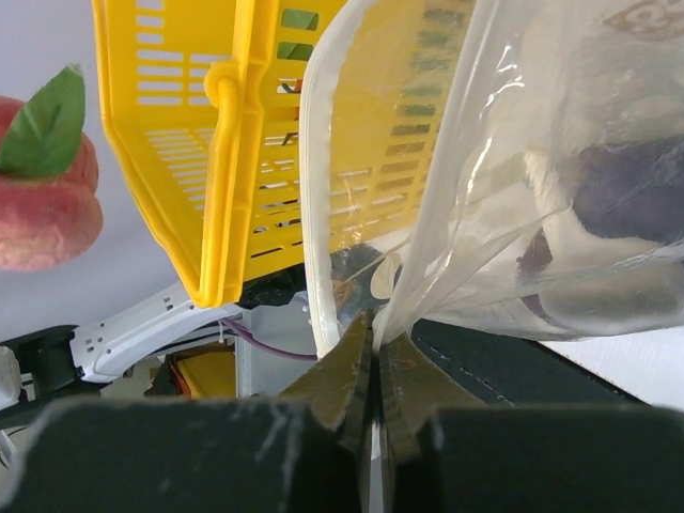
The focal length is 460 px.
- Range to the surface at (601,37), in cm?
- Depth: 24.2 cm.
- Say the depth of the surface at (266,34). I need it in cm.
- The surface at (266,34) sits about 22.1 cm away.
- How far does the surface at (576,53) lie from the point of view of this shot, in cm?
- Approximately 24.4 cm.
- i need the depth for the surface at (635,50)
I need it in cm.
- Approximately 23.9 cm.
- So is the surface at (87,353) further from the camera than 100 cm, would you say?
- No
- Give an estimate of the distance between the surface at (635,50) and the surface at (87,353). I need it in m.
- About 0.597 m, straight-line.
